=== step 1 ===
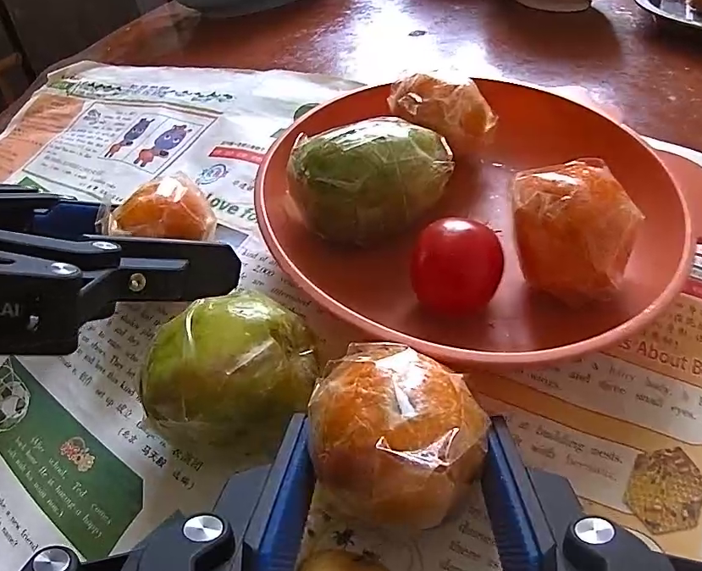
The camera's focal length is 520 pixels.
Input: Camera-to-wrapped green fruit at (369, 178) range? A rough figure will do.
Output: About 161 millimetres.
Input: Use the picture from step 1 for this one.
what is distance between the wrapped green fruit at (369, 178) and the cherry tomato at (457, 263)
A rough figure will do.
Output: About 40 millimetres.
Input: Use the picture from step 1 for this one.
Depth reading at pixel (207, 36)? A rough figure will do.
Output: About 404 millimetres.
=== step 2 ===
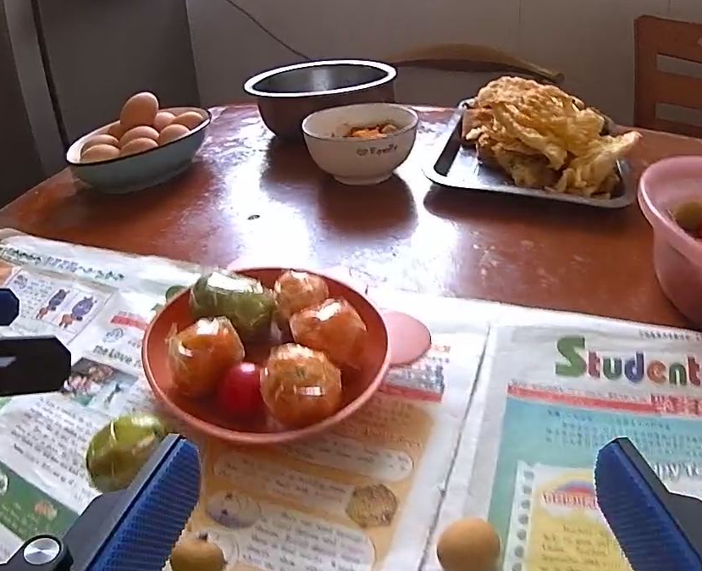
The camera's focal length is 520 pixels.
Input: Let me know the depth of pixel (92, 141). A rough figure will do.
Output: About 570 millimetres.
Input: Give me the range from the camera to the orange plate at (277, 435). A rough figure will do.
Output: About 233 millimetres.
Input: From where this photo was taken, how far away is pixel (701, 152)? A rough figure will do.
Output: About 560 millimetres.
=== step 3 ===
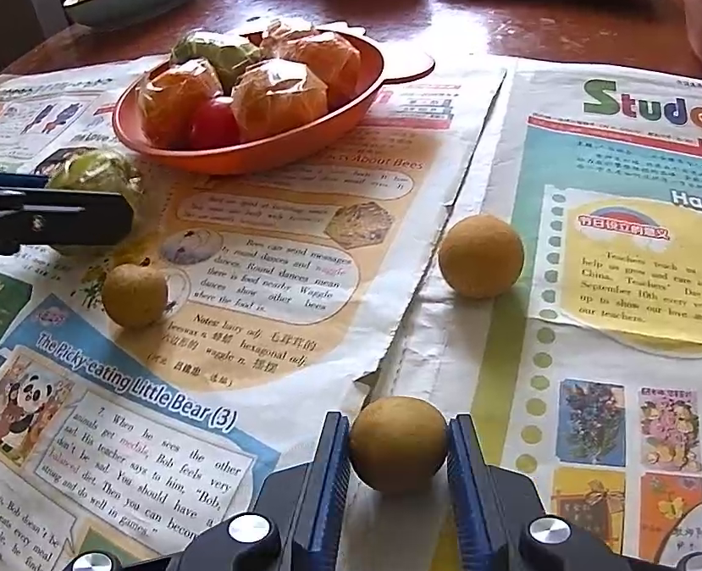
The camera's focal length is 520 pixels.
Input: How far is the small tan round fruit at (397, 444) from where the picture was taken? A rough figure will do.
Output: About 110 millimetres.
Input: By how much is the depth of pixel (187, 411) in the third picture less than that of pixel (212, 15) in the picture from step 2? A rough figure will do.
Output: 1099 millimetres.
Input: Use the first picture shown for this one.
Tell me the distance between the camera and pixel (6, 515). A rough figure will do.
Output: About 139 millimetres.
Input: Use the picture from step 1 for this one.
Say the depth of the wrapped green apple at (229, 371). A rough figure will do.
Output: About 120 millimetres.
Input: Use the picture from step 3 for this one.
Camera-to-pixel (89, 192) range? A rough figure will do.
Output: About 169 millimetres.
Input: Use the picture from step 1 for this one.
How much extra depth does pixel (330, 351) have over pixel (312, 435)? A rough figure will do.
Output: About 52 millimetres.
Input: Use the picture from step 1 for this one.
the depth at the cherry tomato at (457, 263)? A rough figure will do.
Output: About 145 millimetres.
